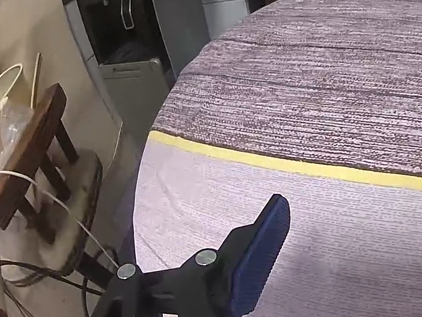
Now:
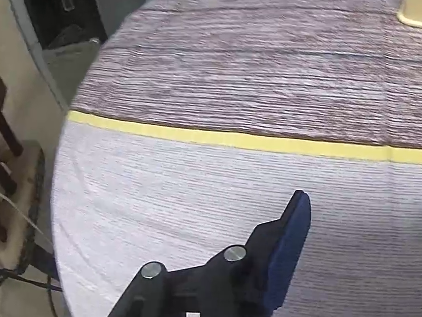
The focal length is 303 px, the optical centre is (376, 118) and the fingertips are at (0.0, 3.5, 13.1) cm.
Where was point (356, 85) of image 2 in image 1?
out of view
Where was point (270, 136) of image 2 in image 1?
[376, 171]
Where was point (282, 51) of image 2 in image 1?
[376, 92]
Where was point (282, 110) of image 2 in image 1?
[384, 148]
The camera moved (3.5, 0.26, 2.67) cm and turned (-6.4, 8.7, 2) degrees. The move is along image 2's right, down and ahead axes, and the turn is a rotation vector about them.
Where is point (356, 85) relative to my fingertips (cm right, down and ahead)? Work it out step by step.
Match in image 1: out of view, so can't triangulate
Depth ≈ 21.6 cm
Right of the camera = (x − centre x) × depth ÷ focal length = (356 − 376) × 21.6 ÷ 303 = -1.4 cm
Down from the camera = (y − centre y) × depth ÷ focal length = (85 − 118) × 21.6 ÷ 303 = -2.4 cm
Offset = (right, down, depth) − fingertips = (-1.4, -2.4, 21.6) − (0.0, 3.5, 13.1) = (-1.4, -5.9, 8.5) cm
Between the fingers? no
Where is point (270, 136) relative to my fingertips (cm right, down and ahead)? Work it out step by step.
Match in image 1: (376, 171)
Lens distortion: too large to triangulate
Depth ≈ 17.9 cm
Right of the camera ≈ -6.5 cm
Down from the camera ≈ 1.1 cm
Offset = (right, down, depth) − fingertips = (-6.5, 1.1, 17.9) − (0.0, 3.5, 13.1) = (-6.5, -2.4, 4.8) cm
Between the fingers? no
